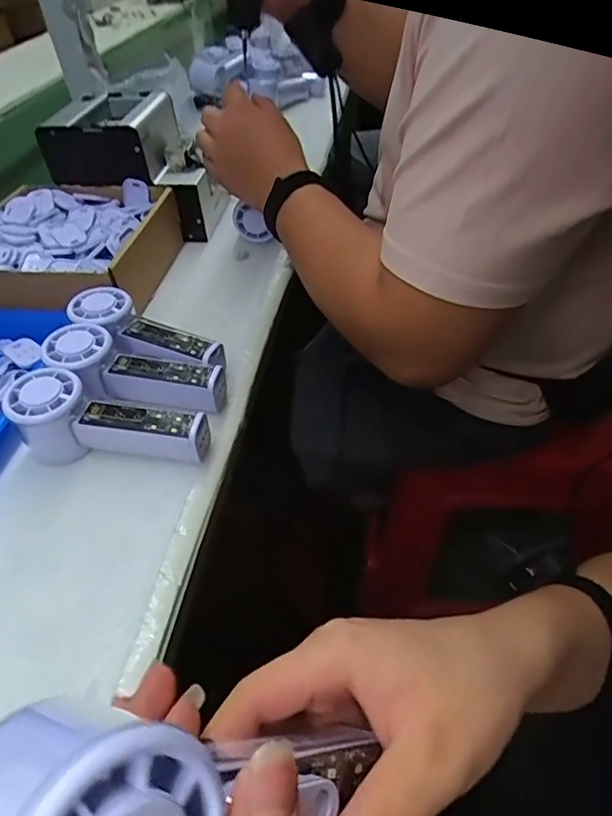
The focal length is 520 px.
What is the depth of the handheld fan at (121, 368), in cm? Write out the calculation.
Endpoints: (42, 343), (226, 403)
Physical size: about 16.7 cm
Size in pixels = sqrt((226 - 42)^2 + (403 - 343)^2) = 194 px
Depth = focal length * physical size / size in pixels = 520 * 16.7 / 194 = 44.8 cm
